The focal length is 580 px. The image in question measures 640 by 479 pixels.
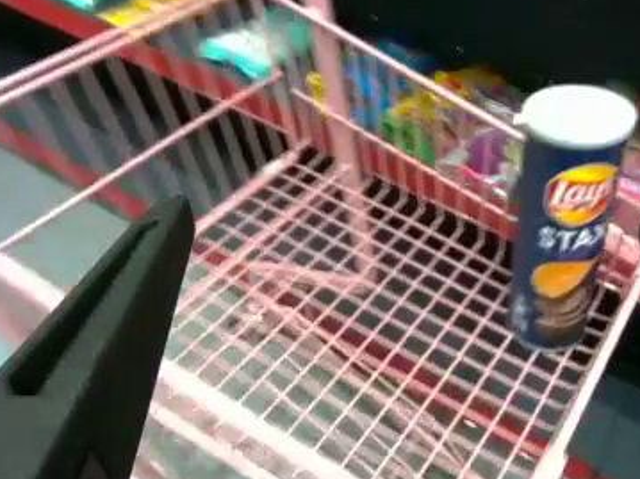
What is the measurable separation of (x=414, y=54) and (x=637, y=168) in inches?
16.12

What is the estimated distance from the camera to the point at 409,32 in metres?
0.986

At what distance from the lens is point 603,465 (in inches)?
34.98

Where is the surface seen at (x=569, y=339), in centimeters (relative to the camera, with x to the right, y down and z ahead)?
(20.3, 8.1, 44.9)

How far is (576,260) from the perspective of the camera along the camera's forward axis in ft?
1.294

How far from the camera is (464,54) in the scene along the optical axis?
3.101 feet

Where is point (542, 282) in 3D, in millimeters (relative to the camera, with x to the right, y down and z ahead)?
(166, 32, 414)

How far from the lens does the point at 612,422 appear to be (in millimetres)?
930

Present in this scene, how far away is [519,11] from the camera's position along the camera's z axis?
2.775ft

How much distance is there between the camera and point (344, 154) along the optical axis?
655 millimetres

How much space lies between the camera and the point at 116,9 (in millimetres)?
1050

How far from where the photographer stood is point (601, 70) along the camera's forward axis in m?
0.824

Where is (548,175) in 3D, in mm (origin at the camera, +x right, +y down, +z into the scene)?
(146, -41, 355)
